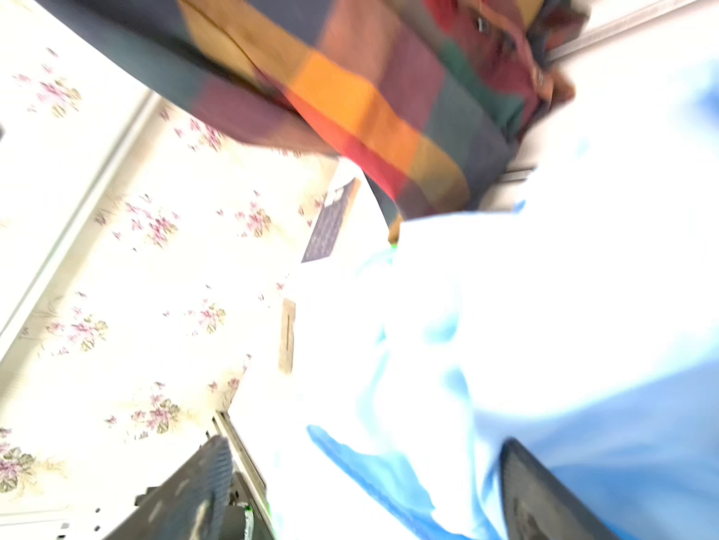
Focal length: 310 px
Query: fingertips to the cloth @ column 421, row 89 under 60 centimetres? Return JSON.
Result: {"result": true}
